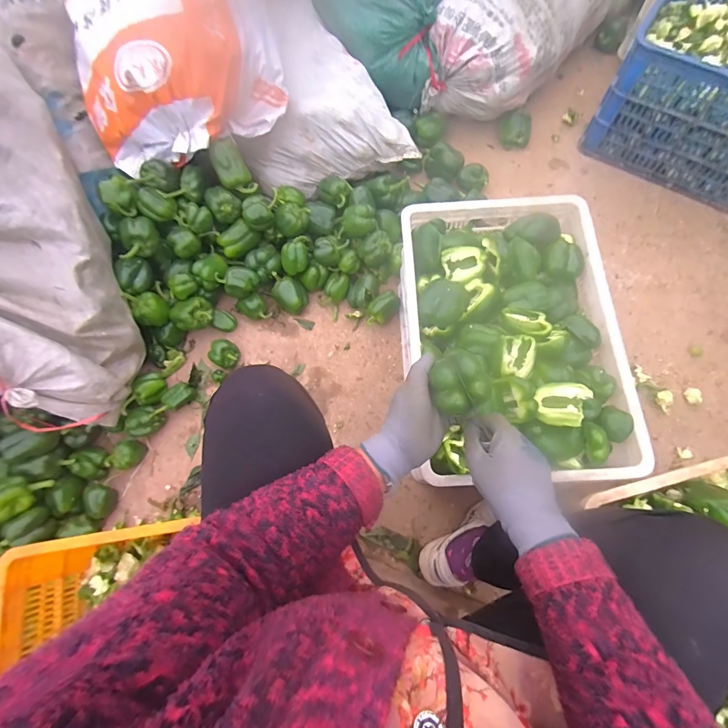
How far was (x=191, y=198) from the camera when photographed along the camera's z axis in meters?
0.874

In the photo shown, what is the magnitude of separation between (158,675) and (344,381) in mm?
722

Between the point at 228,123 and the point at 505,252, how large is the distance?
66.3 centimetres

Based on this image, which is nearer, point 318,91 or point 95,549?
point 95,549

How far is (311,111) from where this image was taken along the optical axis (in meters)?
0.874

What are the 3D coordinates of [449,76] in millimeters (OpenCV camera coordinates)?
(233, -784, 1031)

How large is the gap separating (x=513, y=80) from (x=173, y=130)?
86.7 centimetres

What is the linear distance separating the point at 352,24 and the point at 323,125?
31.7 cm

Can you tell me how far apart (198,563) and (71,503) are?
2.371 feet

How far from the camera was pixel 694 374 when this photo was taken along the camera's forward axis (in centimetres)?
96.6

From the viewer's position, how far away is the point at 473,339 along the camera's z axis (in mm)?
666

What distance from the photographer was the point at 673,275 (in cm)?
97.0

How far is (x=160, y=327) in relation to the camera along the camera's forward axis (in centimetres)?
90.8

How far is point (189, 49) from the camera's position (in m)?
0.741

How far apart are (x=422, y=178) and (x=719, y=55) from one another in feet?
2.298

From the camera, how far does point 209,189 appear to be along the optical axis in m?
0.889

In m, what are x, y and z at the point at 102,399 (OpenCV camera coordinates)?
(-0.536, 0.072, 0.775)

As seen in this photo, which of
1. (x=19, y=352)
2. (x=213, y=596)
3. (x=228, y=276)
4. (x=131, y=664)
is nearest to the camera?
(x=131, y=664)

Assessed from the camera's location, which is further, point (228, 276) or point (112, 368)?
point (228, 276)

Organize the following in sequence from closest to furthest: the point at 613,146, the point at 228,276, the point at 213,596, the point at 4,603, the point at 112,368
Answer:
the point at 213,596
the point at 4,603
the point at 112,368
the point at 228,276
the point at 613,146

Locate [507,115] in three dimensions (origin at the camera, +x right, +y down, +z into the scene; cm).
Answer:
(41.5, -72.2, 109.9)

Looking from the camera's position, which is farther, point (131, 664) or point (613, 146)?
point (613, 146)

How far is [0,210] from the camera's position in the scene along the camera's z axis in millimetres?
650
